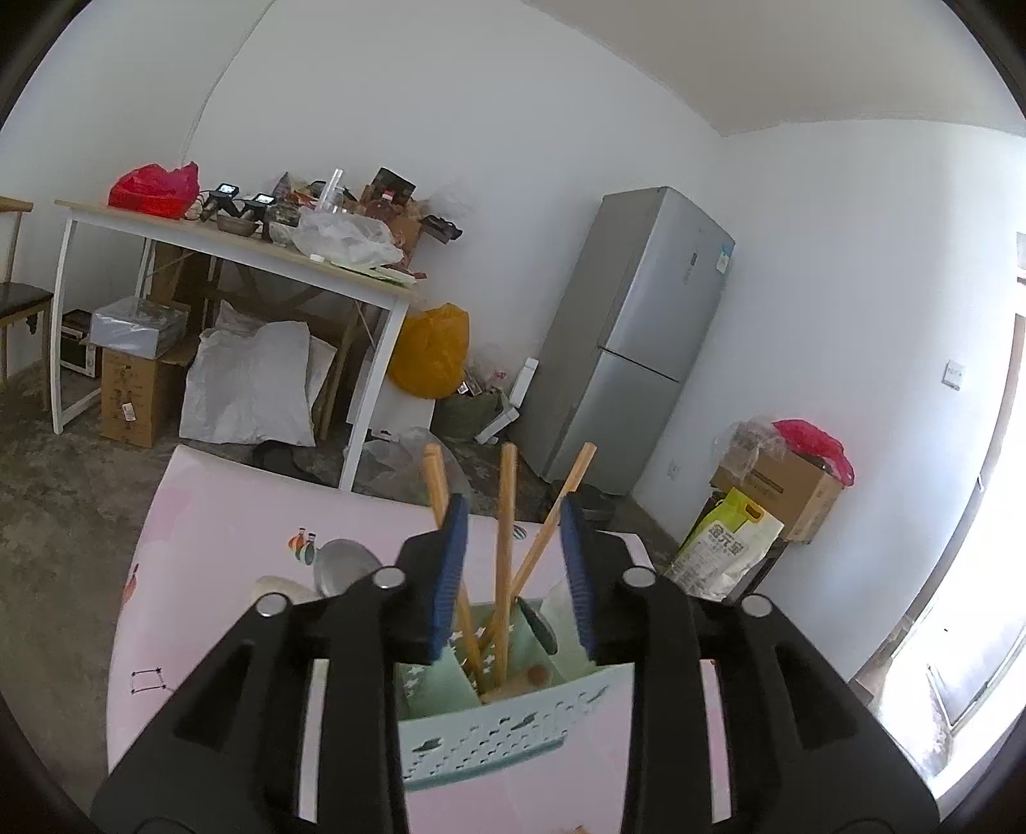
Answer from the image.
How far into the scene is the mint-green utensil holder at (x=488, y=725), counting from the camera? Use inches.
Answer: about 5.8 in
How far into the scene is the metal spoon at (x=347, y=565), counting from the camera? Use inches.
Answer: about 7.8 in
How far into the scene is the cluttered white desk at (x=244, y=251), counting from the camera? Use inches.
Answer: about 26.2 in
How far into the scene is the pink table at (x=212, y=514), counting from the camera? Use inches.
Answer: about 12.6 in
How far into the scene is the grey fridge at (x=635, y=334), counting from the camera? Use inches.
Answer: about 72.2 in
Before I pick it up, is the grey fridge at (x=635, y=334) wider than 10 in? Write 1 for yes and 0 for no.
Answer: 1
